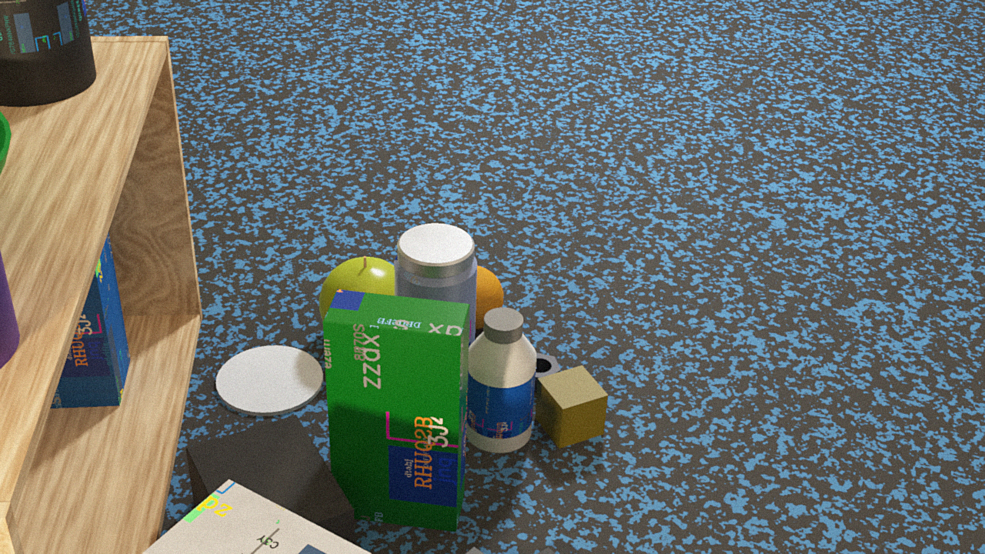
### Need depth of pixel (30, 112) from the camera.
Around 83.3 centimetres.

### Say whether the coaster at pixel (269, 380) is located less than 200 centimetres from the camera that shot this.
Yes.

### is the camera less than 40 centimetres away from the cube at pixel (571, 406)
No.

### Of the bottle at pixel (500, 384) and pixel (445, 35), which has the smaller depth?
The bottle at pixel (500, 384).

